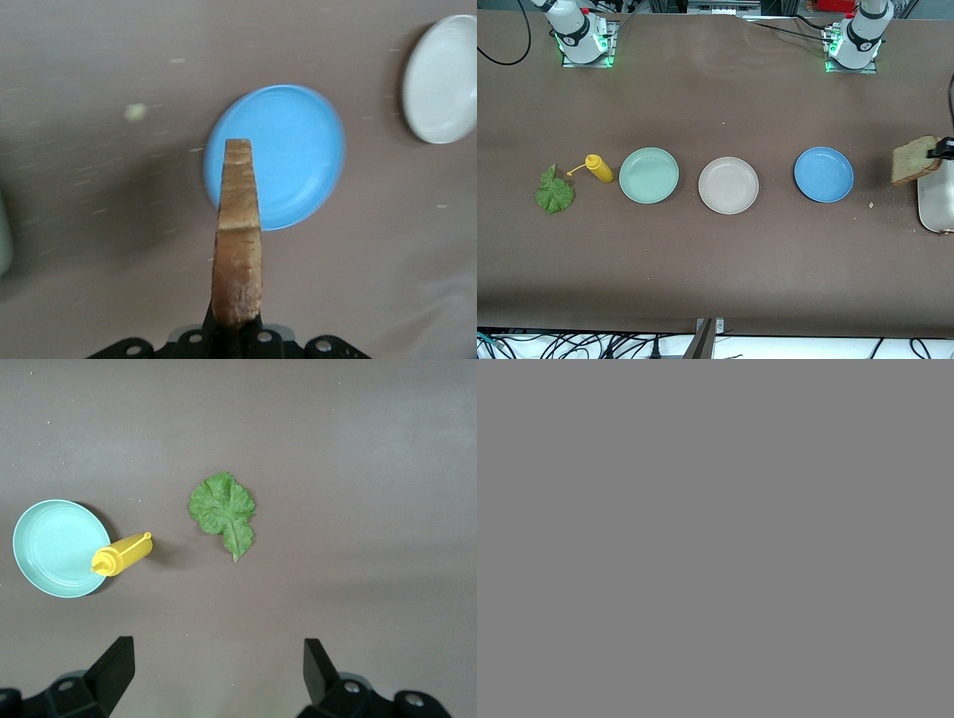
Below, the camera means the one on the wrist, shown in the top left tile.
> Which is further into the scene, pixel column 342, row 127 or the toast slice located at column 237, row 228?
pixel column 342, row 127
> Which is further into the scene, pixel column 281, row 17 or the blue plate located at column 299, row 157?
the blue plate located at column 299, row 157
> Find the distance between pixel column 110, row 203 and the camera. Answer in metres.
Maybe 0.426 m.
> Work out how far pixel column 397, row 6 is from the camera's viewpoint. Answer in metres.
Estimated at 0.484 m.
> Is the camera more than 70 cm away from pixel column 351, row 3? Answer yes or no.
No
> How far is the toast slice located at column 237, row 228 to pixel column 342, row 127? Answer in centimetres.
I'd say 42.3 cm.
